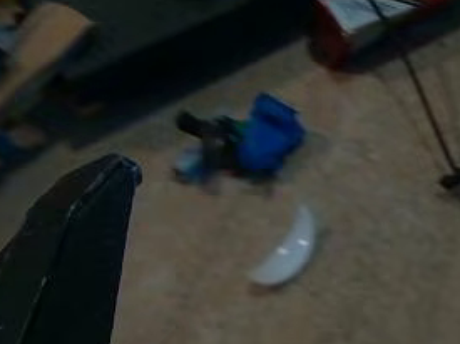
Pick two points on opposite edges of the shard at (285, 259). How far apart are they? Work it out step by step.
Real size ≈ 3.6 cm
Opposite edges: (264, 288), (317, 217)
Size in the image = √((317 - 264)² + (288 - 217)²) = 89 px
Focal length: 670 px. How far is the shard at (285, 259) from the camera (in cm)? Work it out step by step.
Depth = focal length × real size / size in the image = 670 × 3.6 / 89 = 27.1 cm
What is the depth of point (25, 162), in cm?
31.5
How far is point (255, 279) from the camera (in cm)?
25.0
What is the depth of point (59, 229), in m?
0.080
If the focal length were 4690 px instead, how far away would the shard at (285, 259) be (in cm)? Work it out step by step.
Depth = focal length × real size / size in the image = 4690 × 3.6 / 89 = 189.7 cm
